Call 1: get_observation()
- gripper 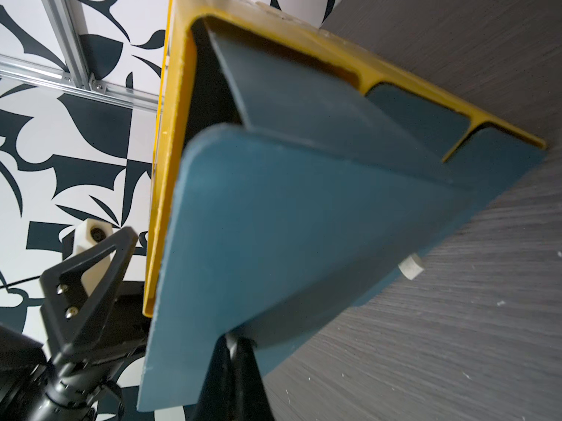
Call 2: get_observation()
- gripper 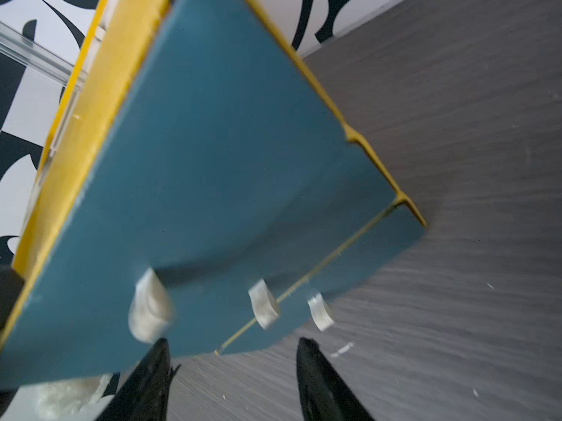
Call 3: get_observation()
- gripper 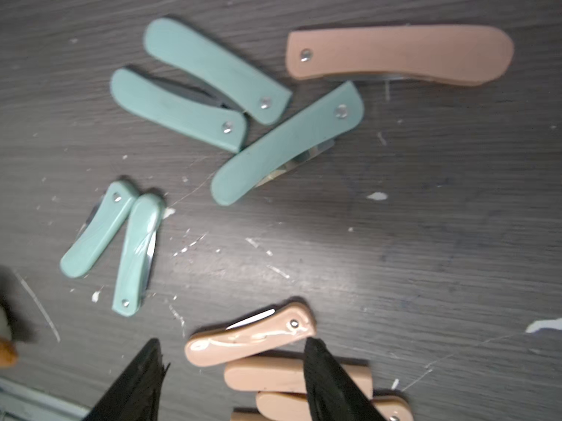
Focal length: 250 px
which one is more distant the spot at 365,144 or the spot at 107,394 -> the spot at 365,144
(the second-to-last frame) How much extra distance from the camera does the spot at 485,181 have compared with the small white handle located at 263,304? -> 6.3 cm
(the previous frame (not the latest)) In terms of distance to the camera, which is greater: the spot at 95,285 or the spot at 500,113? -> the spot at 500,113
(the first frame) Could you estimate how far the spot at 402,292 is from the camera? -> 25.7 cm
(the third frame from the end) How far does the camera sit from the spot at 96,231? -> 23.3 cm
